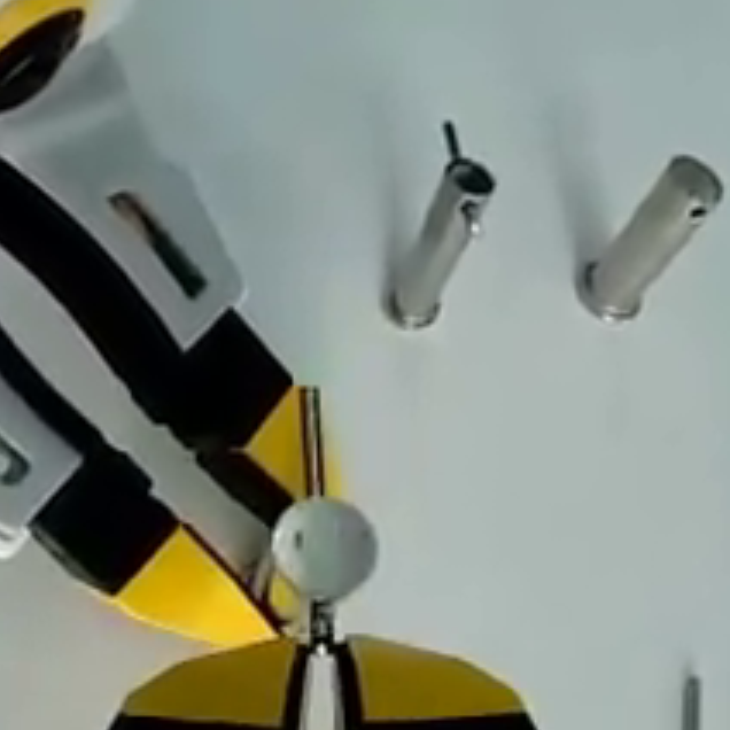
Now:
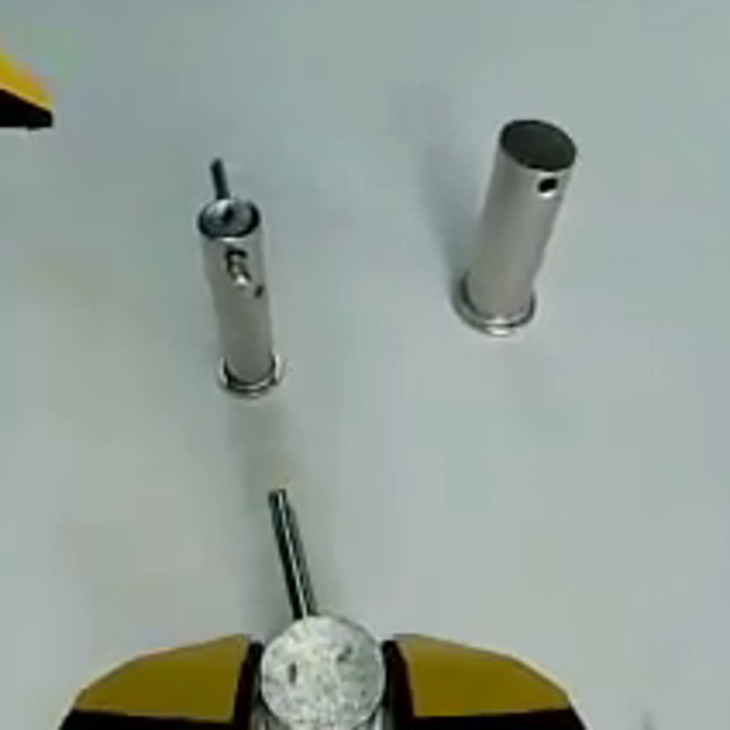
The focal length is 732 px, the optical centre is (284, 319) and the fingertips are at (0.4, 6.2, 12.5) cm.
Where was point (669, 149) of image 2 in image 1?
out of view
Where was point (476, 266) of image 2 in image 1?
[606, 261]
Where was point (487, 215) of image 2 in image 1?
[634, 223]
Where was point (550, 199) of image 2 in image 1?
[693, 224]
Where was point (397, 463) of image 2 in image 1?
[516, 413]
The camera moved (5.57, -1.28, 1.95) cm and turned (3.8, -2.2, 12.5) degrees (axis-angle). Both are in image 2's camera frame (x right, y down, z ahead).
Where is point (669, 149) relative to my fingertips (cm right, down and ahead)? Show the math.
Match in image 1: out of view, so can't triangulate
Depth ≈ 26.1 cm
Right of the camera ≈ 15.6 cm
Down from the camera ≈ -6.9 cm
From the fingertips = (right, down, depth) - fingertips = (15.6, -6.9, 26.1) - (0.4, 6.2, 12.5) = (15.2, -13.1, 13.6) cm
Between the fingers? no
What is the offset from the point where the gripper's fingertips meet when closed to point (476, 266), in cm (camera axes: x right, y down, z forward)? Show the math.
Match in image 1: (606, 261)
Lens distortion: too large to triangulate
Depth ≈ 20.4 cm
Right of the camera ≈ 5.5 cm
Down from the camera ≈ -1.5 cm
From the fingertips = (right, down, depth) - fingertips = (5.5, -1.5, 20.4) - (0.4, 6.2, 12.5) = (5.1, -7.7, 7.9) cm
Between the fingers? no
